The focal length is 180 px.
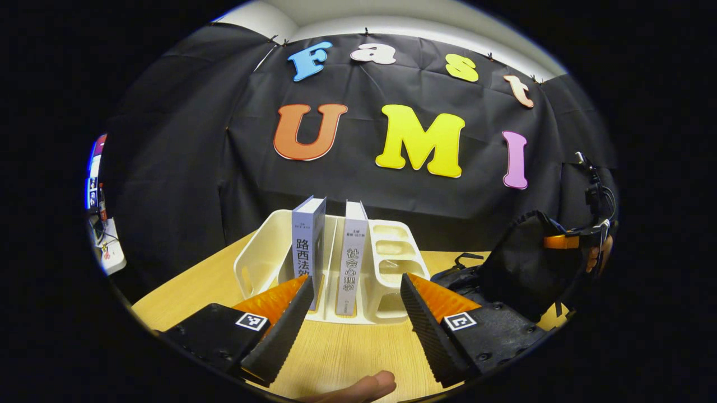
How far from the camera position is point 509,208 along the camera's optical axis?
552mm

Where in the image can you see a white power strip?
(109, 252)

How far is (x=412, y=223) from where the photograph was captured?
0.634 meters

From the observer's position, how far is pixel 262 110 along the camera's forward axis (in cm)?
58.0

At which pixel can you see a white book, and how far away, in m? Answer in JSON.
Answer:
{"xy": [352, 257], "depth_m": 0.254}

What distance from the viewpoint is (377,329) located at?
251 mm

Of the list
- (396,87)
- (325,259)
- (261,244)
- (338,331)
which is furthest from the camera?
(396,87)

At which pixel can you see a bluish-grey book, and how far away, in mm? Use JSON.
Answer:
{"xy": [308, 241], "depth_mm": 246}

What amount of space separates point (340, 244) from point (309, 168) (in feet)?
1.188

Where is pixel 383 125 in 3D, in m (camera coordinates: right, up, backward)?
(0.098, 0.335, -0.599)

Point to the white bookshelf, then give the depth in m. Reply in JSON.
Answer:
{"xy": [263, 252], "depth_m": 0.327}

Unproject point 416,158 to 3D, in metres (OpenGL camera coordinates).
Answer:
(0.212, 0.187, -0.599)

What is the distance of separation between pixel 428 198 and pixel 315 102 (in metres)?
0.627

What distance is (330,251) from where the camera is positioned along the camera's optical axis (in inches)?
16.70

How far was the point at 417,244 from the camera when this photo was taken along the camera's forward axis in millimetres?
657

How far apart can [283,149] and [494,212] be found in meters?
0.911

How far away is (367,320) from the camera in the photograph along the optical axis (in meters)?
0.277

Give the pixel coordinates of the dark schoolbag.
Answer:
[521, 263]

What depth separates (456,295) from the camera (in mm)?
92

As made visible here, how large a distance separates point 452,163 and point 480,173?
0.144 meters

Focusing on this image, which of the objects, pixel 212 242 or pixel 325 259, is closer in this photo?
pixel 325 259

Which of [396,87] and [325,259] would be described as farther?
[396,87]
